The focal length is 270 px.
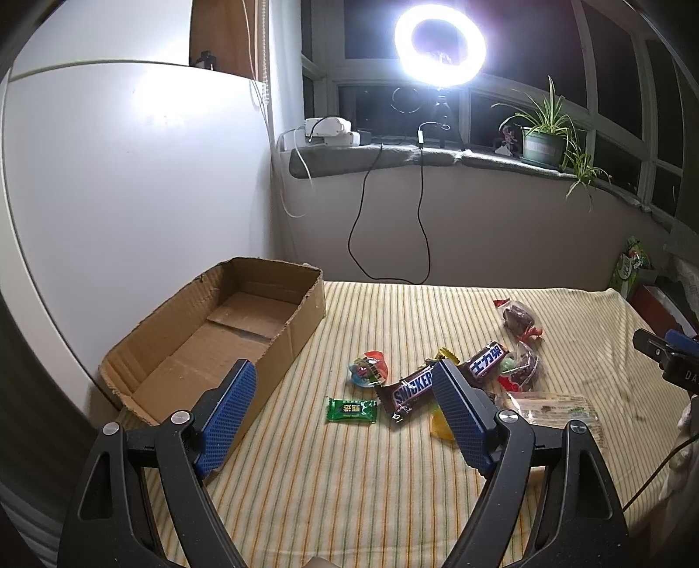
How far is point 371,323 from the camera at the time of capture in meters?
0.338

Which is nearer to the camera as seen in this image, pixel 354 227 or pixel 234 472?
pixel 234 472

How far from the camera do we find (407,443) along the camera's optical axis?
0.201 meters

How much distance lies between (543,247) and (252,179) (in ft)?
2.605

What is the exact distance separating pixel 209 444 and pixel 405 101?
148.8 centimetres

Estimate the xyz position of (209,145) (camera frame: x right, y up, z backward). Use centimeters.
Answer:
(-23.1, 25.1, -37.3)

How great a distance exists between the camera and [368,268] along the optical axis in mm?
723

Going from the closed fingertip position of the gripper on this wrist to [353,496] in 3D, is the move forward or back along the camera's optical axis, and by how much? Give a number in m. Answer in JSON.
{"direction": "forward", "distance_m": 0.033}

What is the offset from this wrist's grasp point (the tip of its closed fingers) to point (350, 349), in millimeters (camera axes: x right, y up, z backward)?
(7, -32, -173)

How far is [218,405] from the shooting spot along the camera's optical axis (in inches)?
3.05

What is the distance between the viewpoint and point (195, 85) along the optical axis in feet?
0.947

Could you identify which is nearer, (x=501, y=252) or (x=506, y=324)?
(x=506, y=324)

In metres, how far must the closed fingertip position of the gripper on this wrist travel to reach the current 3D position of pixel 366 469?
0.122

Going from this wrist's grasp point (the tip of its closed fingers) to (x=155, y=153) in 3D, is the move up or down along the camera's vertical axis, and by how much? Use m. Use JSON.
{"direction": "up", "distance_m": 0.218}

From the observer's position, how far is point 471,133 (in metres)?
1.065

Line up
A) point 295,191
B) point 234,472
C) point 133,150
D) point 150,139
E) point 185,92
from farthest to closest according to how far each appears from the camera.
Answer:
1. point 295,191
2. point 185,92
3. point 150,139
4. point 133,150
5. point 234,472

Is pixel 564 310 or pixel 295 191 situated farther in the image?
pixel 295 191

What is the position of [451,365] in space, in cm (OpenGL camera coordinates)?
(4.3, -3.0, -10.0)

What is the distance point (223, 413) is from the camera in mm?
77

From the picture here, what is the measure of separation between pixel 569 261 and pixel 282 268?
832 millimetres

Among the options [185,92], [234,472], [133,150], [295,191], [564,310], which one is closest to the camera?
[234,472]

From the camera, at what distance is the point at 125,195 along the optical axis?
0.736 feet

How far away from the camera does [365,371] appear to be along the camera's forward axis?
0.845 feet

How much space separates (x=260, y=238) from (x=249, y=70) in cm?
44.3

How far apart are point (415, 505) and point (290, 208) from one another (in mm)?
667

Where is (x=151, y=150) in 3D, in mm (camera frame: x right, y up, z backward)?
(-252, 183, -249)

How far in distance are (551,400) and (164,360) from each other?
0.431 meters
